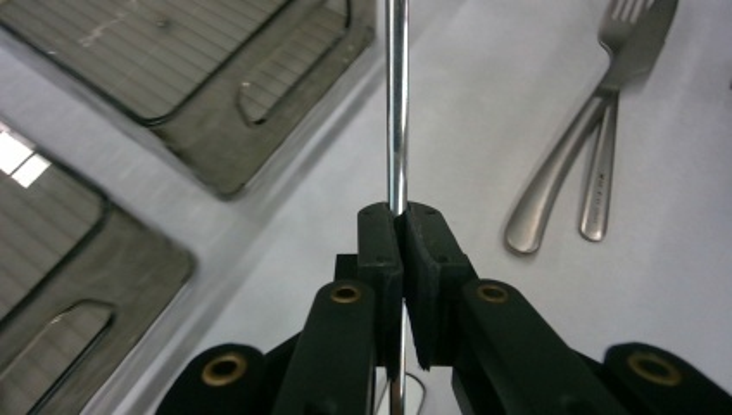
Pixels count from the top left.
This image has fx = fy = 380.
Prompt: What's the distance to the spot at [594, 339] from the camera position?
Response: 17.3 cm

Prompt: Find the distance between the fork at [598, 201] and the spot at [287, 227].
Response: 16.5 cm

Prompt: What distance is the fork at [598, 201] from the camera at?
Response: 19.7 cm

Prompt: Now determine: the spot at [126, 82] or the spot at [287, 227], which is farther from the camera?
Response: The spot at [126, 82]

